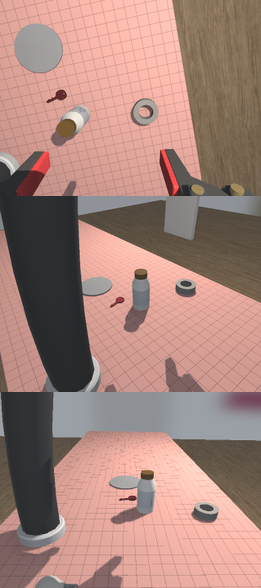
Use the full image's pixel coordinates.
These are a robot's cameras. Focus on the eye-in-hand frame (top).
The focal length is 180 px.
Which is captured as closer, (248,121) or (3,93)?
(3,93)

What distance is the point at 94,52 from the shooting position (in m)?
0.39

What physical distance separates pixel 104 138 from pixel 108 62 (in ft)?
0.57

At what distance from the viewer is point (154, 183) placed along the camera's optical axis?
440mm

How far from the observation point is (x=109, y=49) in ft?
1.27

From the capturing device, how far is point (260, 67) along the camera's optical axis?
1.18 meters

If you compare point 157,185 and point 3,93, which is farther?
point 157,185

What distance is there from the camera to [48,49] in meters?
0.38

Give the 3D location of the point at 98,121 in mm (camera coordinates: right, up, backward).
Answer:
(-73, -54, -413)

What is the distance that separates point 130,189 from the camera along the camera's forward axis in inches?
17.39

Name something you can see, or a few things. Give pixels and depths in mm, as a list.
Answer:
- key (58, 96): 398 mm
- bottle (73, 121): 321 mm
- coaster (38, 48): 381 mm

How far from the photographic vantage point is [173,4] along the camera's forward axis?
1.11 meters

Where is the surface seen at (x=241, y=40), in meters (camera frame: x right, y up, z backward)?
(0.712, 0.370, -1.148)

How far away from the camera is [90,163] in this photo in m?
0.43

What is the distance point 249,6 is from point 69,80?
1.24m

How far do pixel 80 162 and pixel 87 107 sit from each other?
13.7 cm

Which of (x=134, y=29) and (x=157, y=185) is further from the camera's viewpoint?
(x=157, y=185)

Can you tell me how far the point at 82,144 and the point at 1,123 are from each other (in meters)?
0.19
